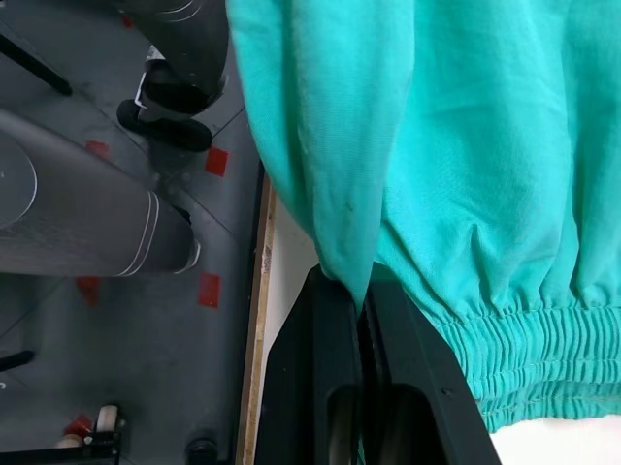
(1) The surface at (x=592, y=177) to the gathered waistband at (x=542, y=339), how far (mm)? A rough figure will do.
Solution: 50 mm.
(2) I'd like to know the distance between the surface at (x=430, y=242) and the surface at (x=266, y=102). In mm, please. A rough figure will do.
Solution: 57 mm.
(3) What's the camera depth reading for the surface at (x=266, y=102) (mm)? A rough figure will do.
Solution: 76 mm.
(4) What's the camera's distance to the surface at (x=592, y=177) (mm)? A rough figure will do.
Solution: 112 mm.
